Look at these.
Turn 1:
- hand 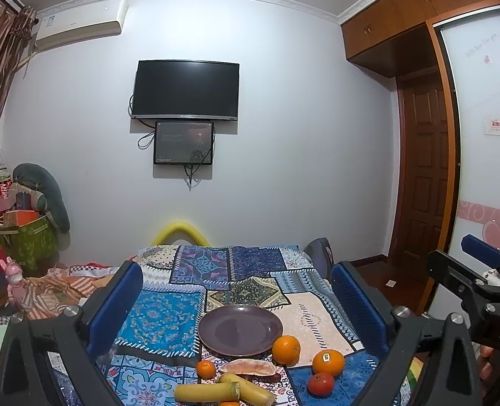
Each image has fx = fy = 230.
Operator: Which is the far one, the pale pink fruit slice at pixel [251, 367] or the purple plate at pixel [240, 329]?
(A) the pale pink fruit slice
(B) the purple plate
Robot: (B)
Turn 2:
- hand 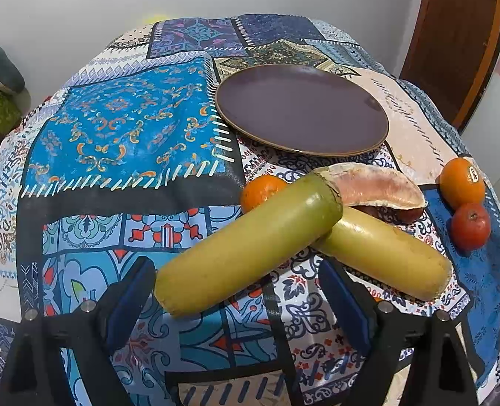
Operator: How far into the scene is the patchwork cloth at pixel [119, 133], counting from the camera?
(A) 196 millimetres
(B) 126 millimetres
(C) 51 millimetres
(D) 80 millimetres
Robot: (A)
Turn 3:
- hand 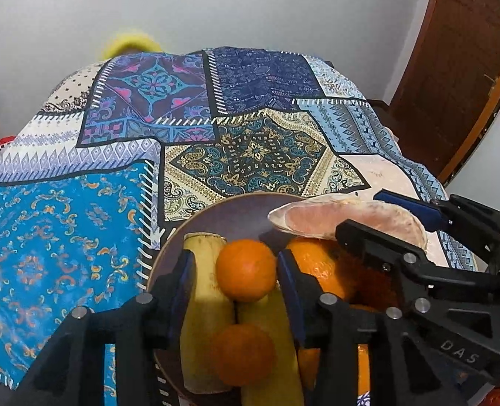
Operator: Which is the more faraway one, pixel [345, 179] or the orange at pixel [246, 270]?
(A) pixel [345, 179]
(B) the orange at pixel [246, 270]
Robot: (A)
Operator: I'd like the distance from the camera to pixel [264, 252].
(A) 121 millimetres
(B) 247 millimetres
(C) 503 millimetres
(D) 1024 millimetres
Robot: (A)
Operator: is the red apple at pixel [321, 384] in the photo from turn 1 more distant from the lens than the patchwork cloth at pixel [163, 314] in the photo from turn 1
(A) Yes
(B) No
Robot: (B)
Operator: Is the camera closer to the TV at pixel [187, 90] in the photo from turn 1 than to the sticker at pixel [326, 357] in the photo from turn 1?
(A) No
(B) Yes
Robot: (A)
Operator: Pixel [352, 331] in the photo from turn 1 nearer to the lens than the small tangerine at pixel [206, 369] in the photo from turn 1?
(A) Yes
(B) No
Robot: (B)
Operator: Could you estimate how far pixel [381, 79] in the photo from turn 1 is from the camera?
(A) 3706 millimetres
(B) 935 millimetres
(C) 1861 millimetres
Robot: (C)
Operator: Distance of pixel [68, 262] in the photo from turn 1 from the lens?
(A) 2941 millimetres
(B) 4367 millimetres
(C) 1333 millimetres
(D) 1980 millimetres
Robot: (C)
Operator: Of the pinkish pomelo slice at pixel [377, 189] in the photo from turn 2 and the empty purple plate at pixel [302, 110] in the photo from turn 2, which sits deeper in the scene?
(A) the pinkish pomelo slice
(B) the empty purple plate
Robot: (B)
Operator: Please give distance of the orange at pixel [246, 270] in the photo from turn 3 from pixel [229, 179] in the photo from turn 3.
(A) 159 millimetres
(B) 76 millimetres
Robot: (A)
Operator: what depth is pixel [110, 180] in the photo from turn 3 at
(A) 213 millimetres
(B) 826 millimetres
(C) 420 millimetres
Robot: (A)
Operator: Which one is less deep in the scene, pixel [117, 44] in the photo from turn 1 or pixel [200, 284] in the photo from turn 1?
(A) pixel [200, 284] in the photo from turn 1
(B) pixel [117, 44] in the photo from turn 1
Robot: (A)
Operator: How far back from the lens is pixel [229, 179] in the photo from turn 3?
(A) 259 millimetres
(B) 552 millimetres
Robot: (A)
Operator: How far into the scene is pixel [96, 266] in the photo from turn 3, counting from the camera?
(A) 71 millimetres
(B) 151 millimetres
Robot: (B)
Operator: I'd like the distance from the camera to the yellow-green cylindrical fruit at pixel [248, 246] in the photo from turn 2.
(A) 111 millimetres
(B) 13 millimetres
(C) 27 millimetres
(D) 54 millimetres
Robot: (A)
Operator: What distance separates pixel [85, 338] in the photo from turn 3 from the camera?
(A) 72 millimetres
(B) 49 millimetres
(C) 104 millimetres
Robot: (B)
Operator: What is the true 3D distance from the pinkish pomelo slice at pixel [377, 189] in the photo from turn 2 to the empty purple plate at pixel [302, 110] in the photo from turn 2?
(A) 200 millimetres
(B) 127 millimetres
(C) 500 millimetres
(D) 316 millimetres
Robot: (B)
